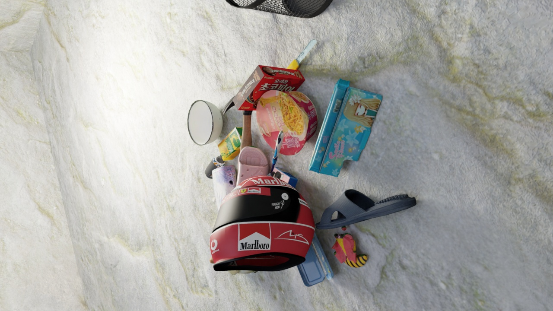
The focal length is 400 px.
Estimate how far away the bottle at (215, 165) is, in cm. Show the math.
Edges: (221, 158), (205, 175)
Actual size parallel to the image plane ~ 8.1 cm
Size in the image = sqrt((221 - 205)**2 + (175 - 158)**2) = 23 px
Depth = focal length * actual size / size in the image = 400 * 8.1 / 23 = 140.9 cm
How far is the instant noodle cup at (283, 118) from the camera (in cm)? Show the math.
Edges: (286, 91), (286, 155)
Actual size parallel to the image plane ~ 16.9 cm
Size in the image = 155 - 91 = 64 px
Depth = focal length * actual size / size in the image = 400 * 16.9 / 64 = 105.6 cm
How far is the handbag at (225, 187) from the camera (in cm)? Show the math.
Edges: (214, 169), (219, 209)
Actual size parallel to the image plane ~ 13.1 cm
Size in the image = sqrt((219 - 214)**2 + (209 - 169)**2) = 40 px
Depth = focal length * actual size / size in the image = 400 * 13.1 / 40 = 131.0 cm
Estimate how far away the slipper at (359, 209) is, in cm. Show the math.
Edges: (315, 225), (415, 198)
Actual size parallel to the image plane ~ 24.0 cm
Size in the image = sqrt((415 - 315)**2 + (225 - 198)**2) = 104 px
Depth = focal length * actual size / size in the image = 400 * 24.0 / 104 = 92.3 cm
